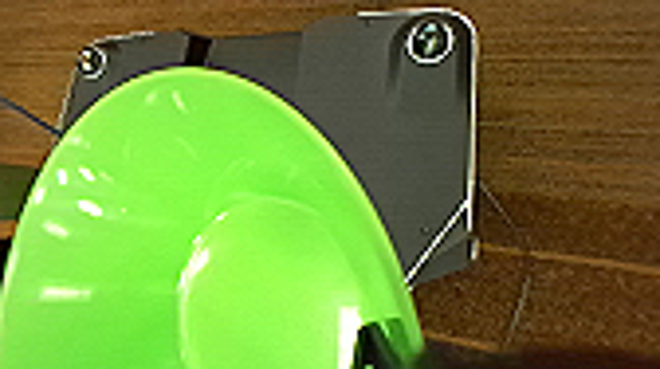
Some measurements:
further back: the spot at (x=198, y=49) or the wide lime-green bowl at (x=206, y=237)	the spot at (x=198, y=49)
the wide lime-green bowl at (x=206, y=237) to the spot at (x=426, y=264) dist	29.5cm
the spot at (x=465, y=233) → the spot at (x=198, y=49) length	49.0cm
